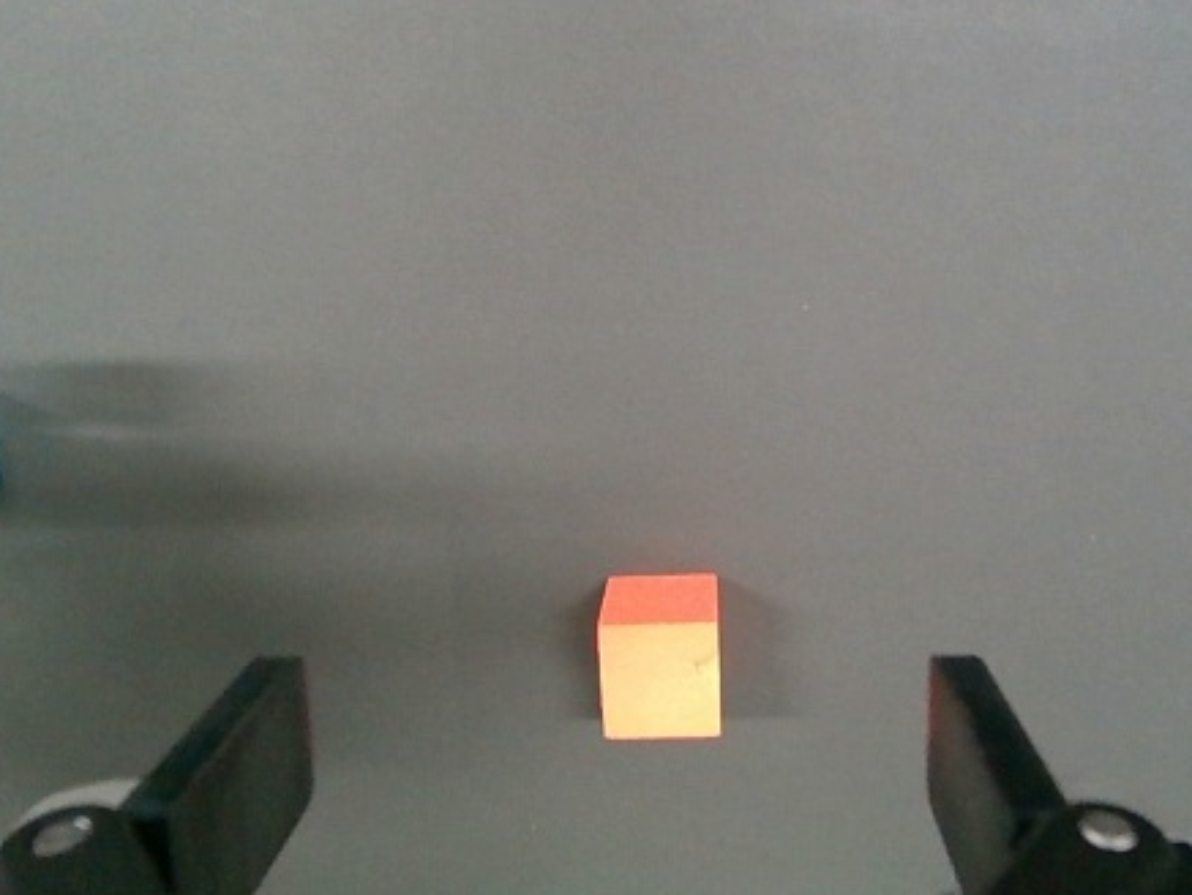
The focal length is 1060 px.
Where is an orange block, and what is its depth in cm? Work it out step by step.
Location: (656, 618)
Opposite edges: (657, 577), (661, 738)
Size in the image = sqrt((661 - 657)**2 + (738 - 577)**2) = 161 px
Actual size ~ 8.2 cm
Distance from the camera = focal length * actual size / size in the image = 1060 * 8.2 / 161 = 54.0 cm
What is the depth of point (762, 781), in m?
0.60
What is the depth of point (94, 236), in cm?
56.4
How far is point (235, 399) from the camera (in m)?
0.58
